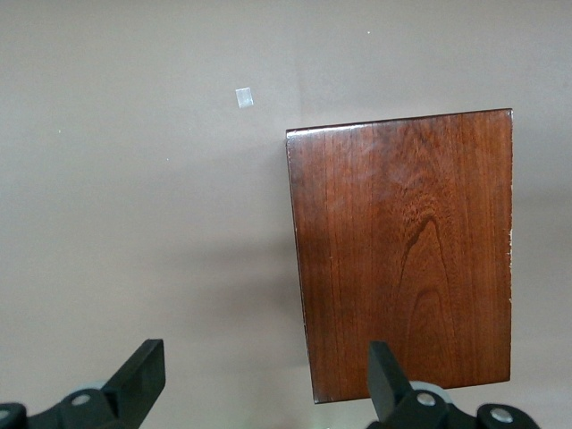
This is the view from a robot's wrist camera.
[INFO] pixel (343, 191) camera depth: 39.4 cm.
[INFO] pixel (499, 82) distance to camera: 58.0 cm.
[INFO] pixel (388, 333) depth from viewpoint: 42.5 cm.
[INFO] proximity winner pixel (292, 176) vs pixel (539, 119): Pixel (292, 176).
